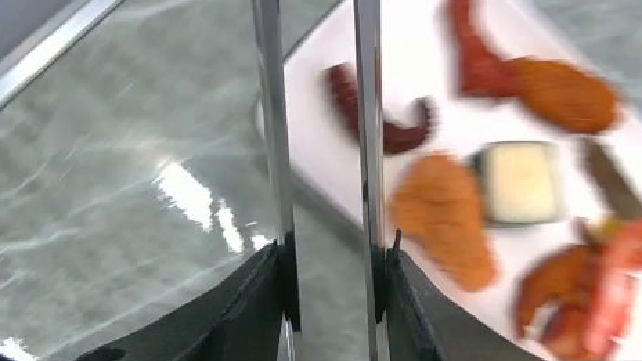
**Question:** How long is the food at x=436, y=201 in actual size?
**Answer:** approx. 5.4 centimeters

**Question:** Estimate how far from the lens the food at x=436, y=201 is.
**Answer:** approx. 24.4 centimeters

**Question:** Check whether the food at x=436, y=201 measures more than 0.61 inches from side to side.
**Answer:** yes

